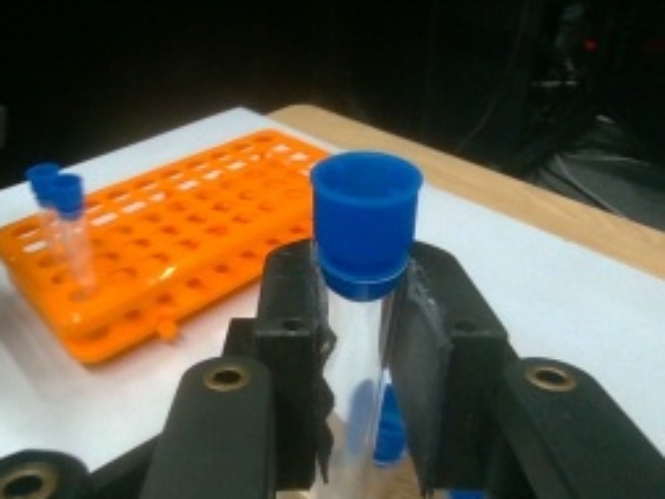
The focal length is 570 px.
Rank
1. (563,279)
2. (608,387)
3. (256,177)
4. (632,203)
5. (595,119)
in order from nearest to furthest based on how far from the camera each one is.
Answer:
(608,387) → (563,279) → (256,177) → (632,203) → (595,119)

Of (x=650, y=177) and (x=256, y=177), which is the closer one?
(x=256, y=177)

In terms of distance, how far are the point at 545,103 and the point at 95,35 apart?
129.0 cm

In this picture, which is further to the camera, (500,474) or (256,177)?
(256,177)

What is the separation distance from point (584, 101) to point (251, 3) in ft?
3.771

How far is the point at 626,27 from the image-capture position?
187.1 cm

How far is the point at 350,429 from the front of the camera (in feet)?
0.306

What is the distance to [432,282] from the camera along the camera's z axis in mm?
84

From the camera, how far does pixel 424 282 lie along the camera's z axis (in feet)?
0.277

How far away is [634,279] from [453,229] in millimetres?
128

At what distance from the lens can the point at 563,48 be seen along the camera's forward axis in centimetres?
190.8

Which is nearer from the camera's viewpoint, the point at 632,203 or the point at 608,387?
the point at 608,387

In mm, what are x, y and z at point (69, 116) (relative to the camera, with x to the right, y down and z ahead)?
(-542, -274, 1149)

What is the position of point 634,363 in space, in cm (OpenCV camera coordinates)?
(17.2, 6.5, 33.4)

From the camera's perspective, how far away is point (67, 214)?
0.274 metres

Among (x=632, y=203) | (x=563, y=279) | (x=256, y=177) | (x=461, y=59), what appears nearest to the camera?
(x=563, y=279)

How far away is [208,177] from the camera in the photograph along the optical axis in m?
0.426

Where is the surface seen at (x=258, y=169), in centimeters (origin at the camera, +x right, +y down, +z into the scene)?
(-5.6, -6.1, 43.2)

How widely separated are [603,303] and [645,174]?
67.61 inches

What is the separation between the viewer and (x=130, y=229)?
36.6 centimetres

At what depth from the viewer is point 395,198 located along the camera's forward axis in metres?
0.071

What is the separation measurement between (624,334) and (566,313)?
0.034 meters

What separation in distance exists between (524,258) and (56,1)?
103.3 centimetres
